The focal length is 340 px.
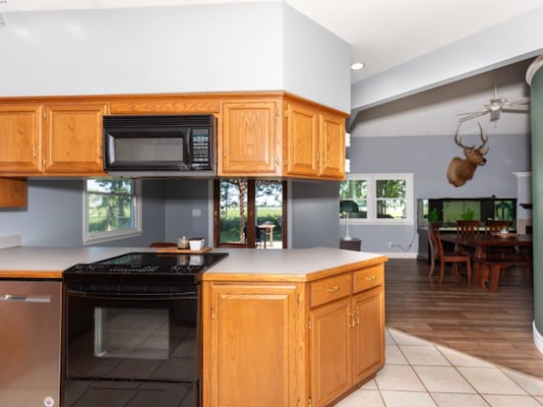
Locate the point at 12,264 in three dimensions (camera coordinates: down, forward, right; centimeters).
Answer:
(38, 221, -161)

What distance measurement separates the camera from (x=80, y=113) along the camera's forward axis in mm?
2524

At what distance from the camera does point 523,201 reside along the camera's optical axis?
7.46 metres

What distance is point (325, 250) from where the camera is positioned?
283 cm

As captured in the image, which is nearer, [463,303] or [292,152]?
[292,152]

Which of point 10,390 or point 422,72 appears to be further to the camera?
point 422,72

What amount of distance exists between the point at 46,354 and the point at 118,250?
943 millimetres

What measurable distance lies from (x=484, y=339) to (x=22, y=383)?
3650 mm

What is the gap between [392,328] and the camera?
11.5 ft

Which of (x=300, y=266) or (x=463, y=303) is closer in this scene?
(x=300, y=266)

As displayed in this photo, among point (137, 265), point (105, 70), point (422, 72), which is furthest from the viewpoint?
point (422, 72)

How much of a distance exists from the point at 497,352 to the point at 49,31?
4.38 m

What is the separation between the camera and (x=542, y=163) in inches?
110

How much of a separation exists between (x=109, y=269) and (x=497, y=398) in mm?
2614

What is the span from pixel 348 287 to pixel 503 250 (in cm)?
523

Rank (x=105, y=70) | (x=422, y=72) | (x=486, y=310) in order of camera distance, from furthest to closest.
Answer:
(x=486, y=310) → (x=422, y=72) → (x=105, y=70)

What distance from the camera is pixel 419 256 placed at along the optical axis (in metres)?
7.49

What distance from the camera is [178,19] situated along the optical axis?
246cm

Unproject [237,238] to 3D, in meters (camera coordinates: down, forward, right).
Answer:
(0.67, 6.61, -0.64)

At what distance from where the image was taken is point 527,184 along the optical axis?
7.40 meters

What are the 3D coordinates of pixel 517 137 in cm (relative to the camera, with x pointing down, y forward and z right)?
(-150, 752, 556)

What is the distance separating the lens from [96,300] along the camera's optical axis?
6.60 ft

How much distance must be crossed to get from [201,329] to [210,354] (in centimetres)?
15
